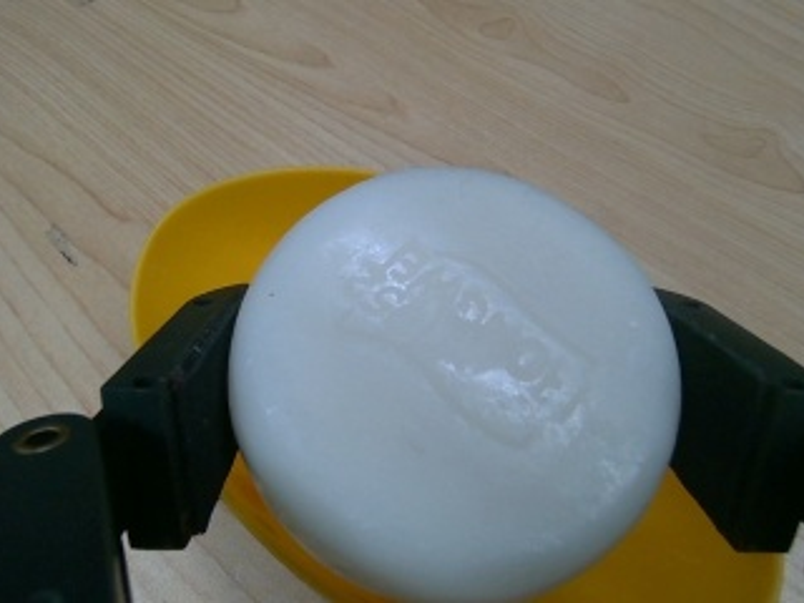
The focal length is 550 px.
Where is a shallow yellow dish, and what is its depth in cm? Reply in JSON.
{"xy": [207, 222], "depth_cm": 10.3}
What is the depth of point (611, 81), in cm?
20.4
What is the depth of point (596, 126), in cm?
19.5
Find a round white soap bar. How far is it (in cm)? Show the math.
Location: (456, 368)
Edges: (232, 384), (677, 384)
Size in pixels = 677 - 232 = 445 px
Real size ≈ 6.0 cm
Depth = focal length × real size / size in pixels = 550 × 6.0 / 445 = 7.4 cm
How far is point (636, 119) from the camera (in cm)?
19.6
